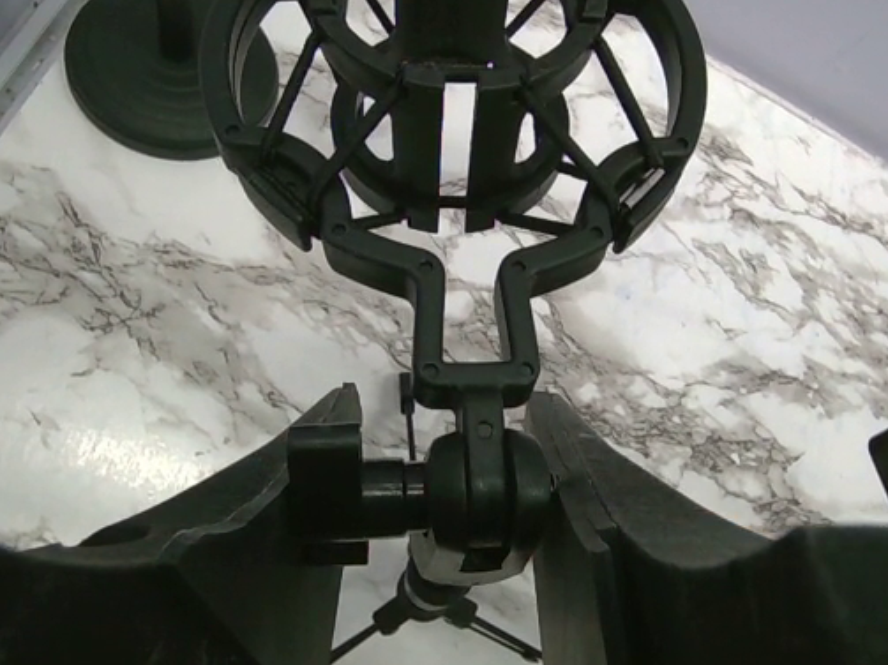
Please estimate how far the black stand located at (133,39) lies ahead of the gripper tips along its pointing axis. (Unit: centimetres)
27.0 cm
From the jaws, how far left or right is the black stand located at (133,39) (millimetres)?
178 mm to the left
